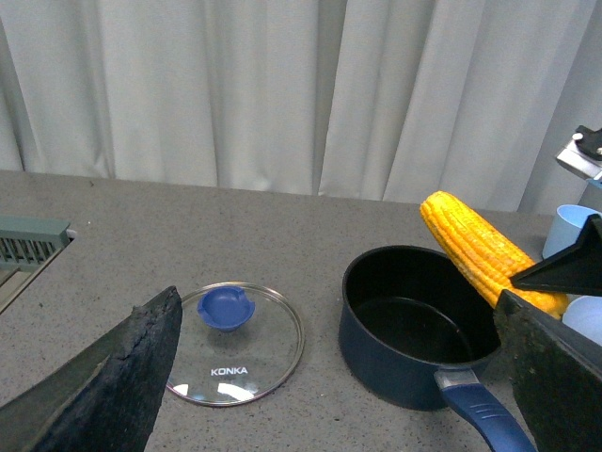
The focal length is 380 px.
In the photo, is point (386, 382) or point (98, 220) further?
point (98, 220)

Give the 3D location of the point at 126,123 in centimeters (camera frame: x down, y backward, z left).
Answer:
(-19.3, -66.5, 31.0)

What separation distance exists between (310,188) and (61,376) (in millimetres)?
663

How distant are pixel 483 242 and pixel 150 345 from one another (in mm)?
275

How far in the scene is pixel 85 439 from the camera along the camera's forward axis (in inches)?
2.46

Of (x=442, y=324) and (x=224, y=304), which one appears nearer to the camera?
(x=224, y=304)

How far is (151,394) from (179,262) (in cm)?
47.4

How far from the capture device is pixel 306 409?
0.364 metres

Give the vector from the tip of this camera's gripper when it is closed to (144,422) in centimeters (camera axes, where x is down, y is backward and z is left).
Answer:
(2.3, 2.1, 4.4)

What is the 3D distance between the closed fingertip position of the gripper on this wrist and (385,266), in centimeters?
36.5

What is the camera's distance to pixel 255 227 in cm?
62.2

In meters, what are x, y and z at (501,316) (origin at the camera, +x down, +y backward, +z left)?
(0.022, -0.097, -0.052)

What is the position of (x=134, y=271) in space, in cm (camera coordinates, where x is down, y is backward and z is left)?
(5.4, -51.4, 22.9)

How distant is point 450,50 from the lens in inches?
22.03

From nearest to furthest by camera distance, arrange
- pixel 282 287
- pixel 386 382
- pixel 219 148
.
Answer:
pixel 386 382 → pixel 282 287 → pixel 219 148

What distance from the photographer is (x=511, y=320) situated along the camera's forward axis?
9.2 cm

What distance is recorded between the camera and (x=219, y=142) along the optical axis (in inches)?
27.20

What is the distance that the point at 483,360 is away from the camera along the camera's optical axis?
32.0 cm

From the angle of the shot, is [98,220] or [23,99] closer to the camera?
[98,220]

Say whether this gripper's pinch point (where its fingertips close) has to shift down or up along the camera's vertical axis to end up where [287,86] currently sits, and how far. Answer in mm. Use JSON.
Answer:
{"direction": "up", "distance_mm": 256}

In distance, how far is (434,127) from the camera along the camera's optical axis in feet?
2.067

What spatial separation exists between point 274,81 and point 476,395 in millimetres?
521

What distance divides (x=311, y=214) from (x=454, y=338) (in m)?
0.321

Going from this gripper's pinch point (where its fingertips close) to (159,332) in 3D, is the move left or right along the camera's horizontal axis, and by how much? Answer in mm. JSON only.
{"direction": "left", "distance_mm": 42}

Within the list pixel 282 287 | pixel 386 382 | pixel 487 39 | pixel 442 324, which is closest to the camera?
pixel 386 382

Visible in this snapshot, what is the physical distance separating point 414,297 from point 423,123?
30.9 cm

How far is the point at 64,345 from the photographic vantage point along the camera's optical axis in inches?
16.07
